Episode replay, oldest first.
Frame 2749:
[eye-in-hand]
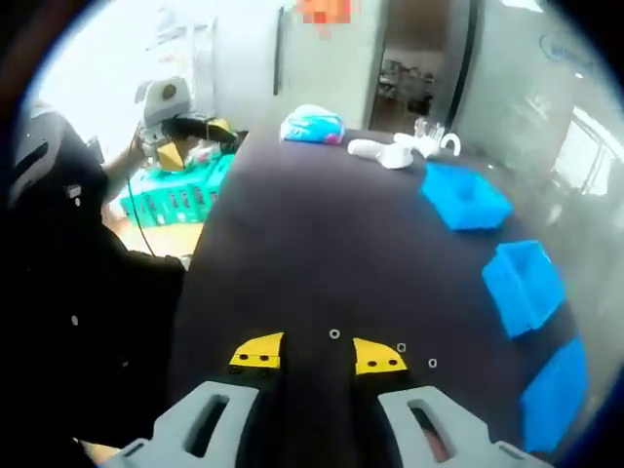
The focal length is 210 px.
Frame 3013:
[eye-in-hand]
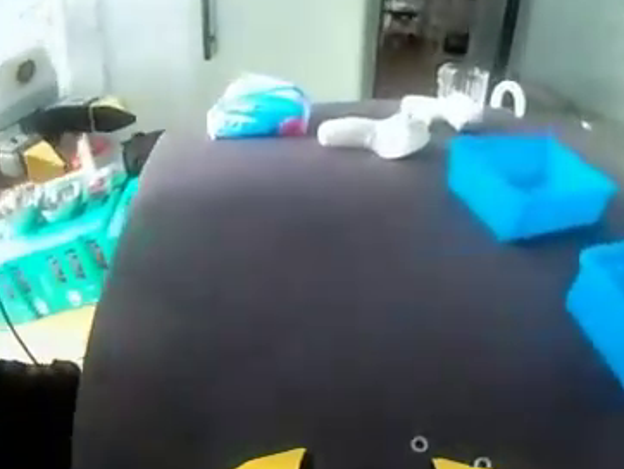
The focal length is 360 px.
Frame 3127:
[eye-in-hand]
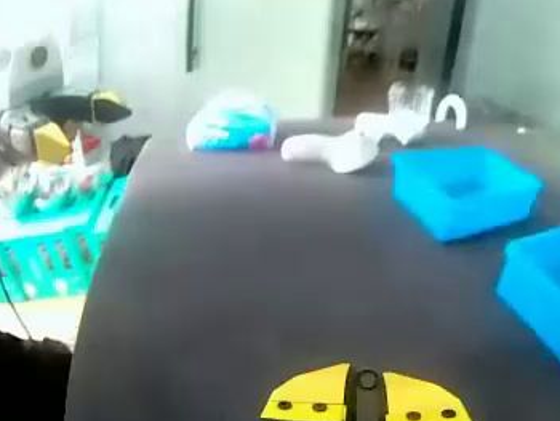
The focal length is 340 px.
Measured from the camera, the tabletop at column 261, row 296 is 275 millimeters away.
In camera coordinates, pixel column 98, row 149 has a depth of 1509 millimeters.
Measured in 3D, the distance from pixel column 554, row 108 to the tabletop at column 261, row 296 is 590 millimeters.
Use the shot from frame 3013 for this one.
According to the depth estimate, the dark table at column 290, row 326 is 239 millimeters from the camera.
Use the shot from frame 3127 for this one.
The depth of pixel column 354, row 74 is 1590 millimeters.
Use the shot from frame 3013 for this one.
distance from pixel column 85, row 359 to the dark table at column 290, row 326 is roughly 160 millimeters
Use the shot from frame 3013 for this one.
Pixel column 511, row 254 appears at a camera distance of 287 millimeters.
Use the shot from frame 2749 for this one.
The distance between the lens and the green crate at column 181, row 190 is 1042 millimeters.
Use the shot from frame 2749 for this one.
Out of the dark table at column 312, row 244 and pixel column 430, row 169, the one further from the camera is pixel column 430, row 169.
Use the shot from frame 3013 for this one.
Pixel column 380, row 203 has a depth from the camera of 351 millimeters.
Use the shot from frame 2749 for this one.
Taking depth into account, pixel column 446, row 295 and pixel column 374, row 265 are 94 millimeters apart.
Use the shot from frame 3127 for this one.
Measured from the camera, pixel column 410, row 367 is 207 millimeters away.
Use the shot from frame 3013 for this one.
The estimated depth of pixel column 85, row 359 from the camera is 222 millimeters.
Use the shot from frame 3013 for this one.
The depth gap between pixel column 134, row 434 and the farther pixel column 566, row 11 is 289 millimeters.
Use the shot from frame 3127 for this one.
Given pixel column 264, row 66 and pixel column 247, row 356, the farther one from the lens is pixel column 264, row 66.
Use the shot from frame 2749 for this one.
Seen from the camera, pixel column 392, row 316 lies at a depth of 185 millimeters.
